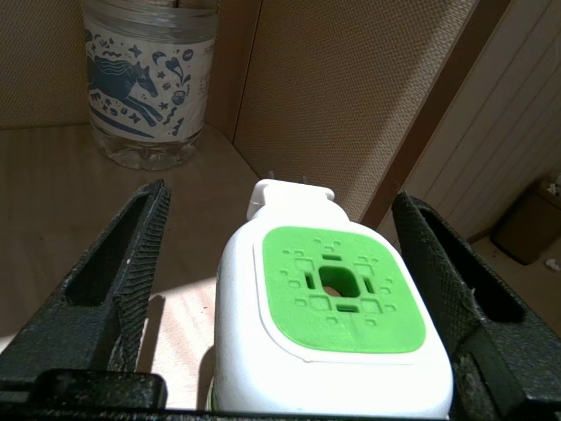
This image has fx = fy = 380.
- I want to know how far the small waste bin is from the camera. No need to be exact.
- 139 cm
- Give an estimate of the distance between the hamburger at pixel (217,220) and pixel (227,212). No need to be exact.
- Can't see any hamburger
